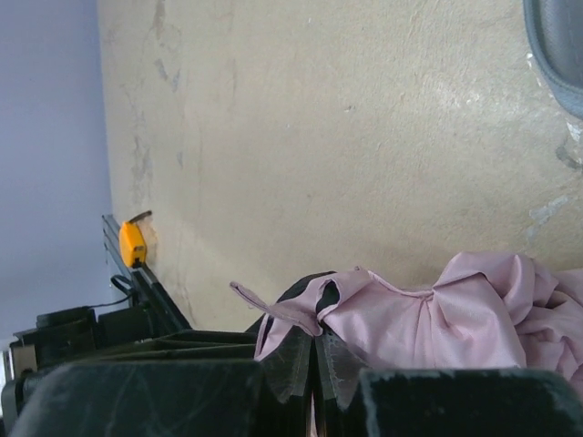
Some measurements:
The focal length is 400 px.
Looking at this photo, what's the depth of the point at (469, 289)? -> About 10.2 cm.
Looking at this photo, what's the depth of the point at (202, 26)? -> About 31.6 cm.
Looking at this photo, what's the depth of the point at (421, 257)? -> About 16.7 cm.
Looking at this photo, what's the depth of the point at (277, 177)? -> About 25.5 cm.
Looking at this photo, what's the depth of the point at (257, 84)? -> About 26.0 cm.
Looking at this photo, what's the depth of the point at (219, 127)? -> About 31.5 cm.
